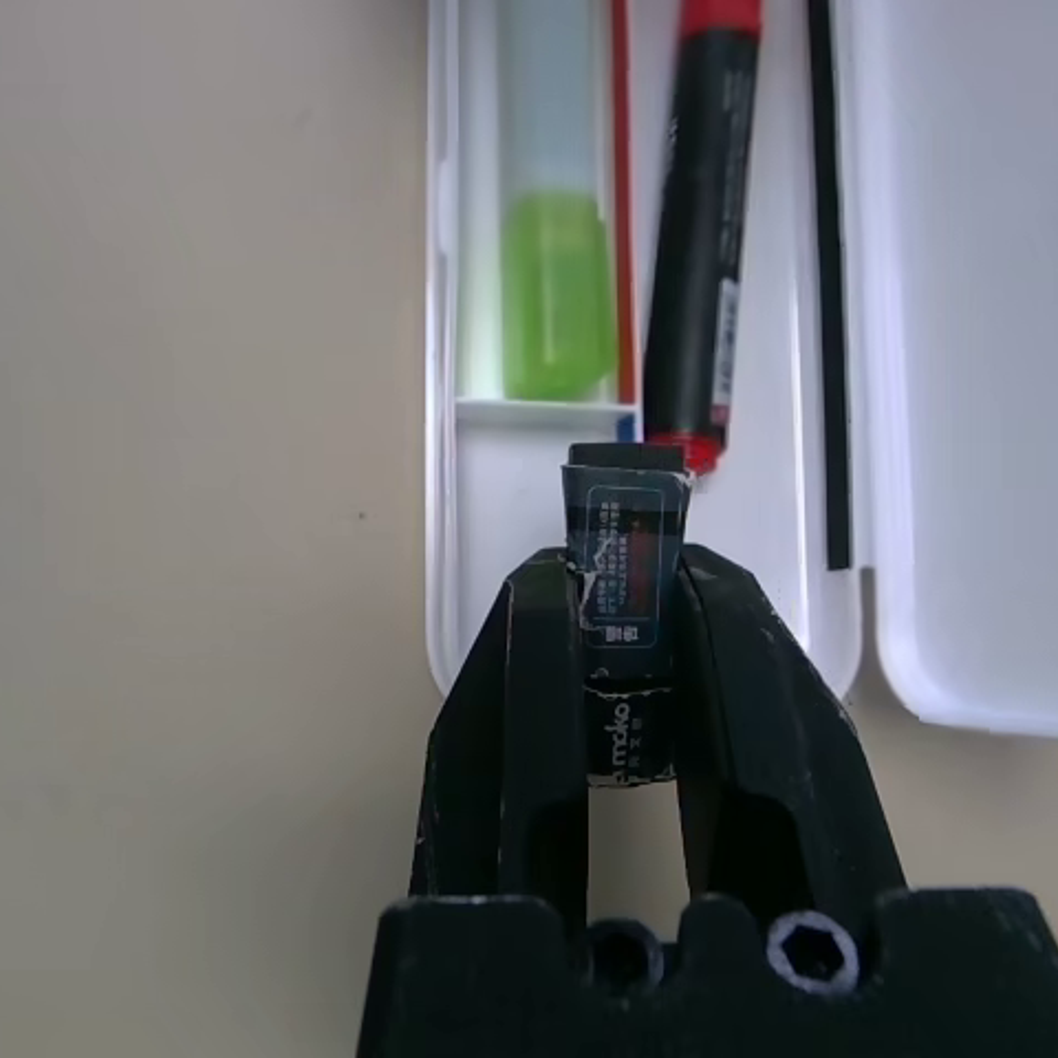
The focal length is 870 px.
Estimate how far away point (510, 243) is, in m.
0.17
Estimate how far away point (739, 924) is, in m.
0.06
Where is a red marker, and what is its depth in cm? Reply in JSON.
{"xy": [691, 336], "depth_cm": 17.4}
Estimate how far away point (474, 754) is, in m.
0.09
